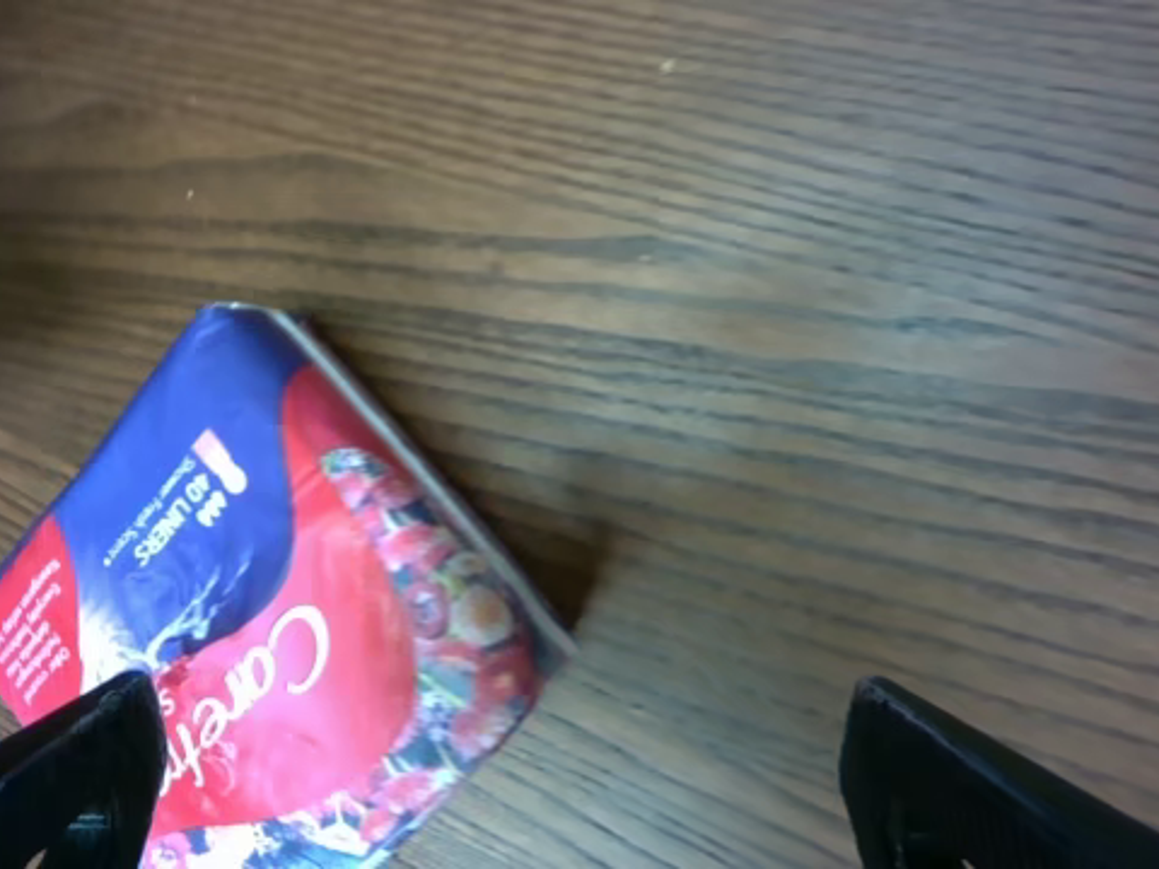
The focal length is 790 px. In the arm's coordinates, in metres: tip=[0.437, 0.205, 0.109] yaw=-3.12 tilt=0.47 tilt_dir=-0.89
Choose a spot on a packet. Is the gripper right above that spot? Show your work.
Packet: pixel (259, 563)
Going straight down, the gripper lands at: (630, 538)
Gap right in the image ≈ -0.074 m
Gap up in the image ≈ 0.001 m
Image right, in the arm's axes = (cos(yaw), sin(yaw)) = (cos(-3.12), sin(-3.12)) = (-1.000, -0.022)
Image up, in the arm's axes = (-sin(yaw), cos(yaw)) = (0.022, -1.000)
Move = gap right × image right + gap up × image up = -0.074 × (-1.000, -0.022) + 0.001 × (0.022, -1.000) = (0.074, 0.001) m
New position = tip + move = (0.437, 0.205) + (0.074, 0.001) = (0.511, 0.206) m
Distance to move = √(0.074² + 0.001²) = 0.074 m
Lined up (within 0.02 m)? 0.074 ≥ 0.02, so no
